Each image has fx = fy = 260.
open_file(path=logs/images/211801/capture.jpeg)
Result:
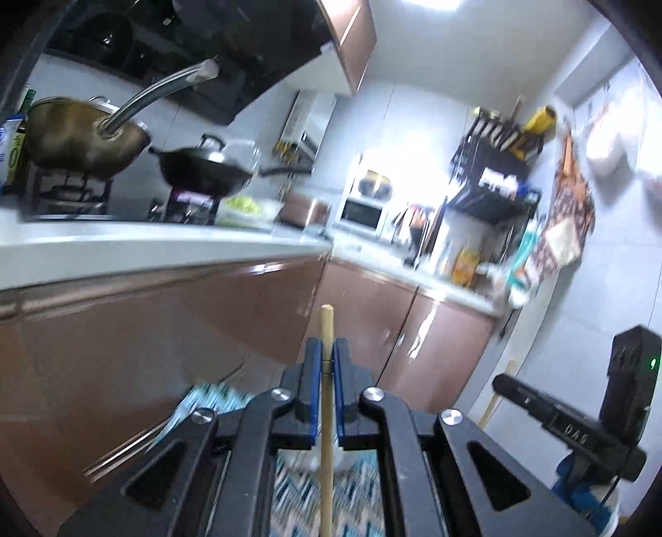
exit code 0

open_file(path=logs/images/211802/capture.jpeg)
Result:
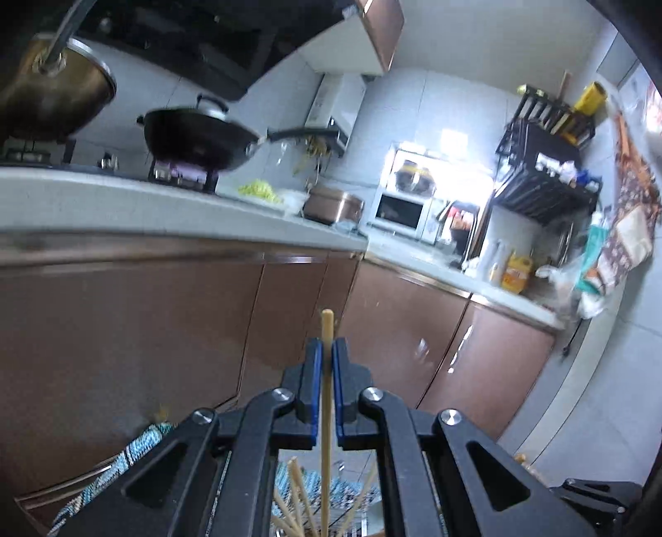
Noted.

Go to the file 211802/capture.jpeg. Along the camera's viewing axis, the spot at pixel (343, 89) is 1122 mm out.
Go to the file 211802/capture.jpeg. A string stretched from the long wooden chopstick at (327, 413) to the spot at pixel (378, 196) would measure 1487 mm.
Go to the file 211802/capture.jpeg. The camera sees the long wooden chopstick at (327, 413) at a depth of 117 mm.
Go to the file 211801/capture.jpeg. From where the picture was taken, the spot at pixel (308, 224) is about 1506 mm away.
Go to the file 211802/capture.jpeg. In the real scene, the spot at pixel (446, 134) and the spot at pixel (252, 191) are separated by 1265 mm, point to point.
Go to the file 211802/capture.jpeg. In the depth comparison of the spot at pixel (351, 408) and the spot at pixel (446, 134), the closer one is the spot at pixel (351, 408).
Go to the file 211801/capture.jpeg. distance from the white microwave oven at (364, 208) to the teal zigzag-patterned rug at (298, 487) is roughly 1596 mm
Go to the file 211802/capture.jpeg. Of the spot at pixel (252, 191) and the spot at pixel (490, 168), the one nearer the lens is the spot at pixel (252, 191).
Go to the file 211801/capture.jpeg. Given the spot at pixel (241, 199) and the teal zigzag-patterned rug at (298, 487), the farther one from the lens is the spot at pixel (241, 199).
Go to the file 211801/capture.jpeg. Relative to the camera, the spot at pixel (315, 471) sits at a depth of 370 mm.
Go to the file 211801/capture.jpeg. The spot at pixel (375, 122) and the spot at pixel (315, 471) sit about 1980 mm from each other.
